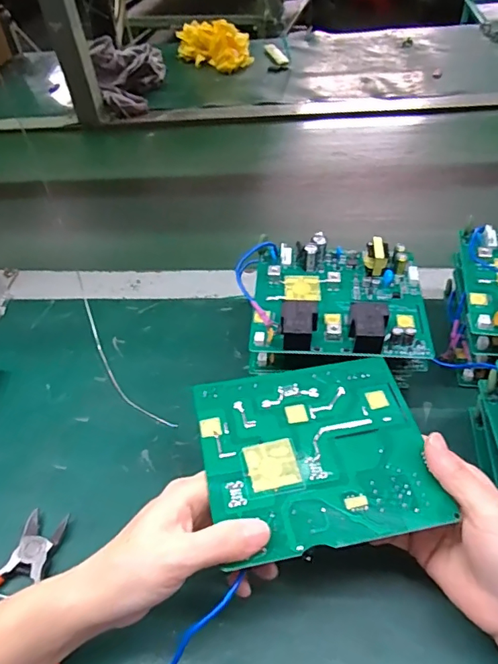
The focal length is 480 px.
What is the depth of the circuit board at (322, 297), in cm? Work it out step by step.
Opposite edges: (239, 289), (422, 297)
Physical span: about 14.1 cm
Span in pixels = sqrt((422 - 239)^2 + (297 - 289)^2) = 183 px
Depth = focal length * physical span / span in pixels = 480 * 14.1 / 183 = 37.0 cm
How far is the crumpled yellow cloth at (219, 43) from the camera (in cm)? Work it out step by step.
Opposite edges: (177, 48), (250, 48)
Physical span: about 15.1 cm
Span in pixels = 250 - 177 = 73 px
Depth = focal length * physical span / span in pixels = 480 * 15.1 / 73 = 99.3 cm
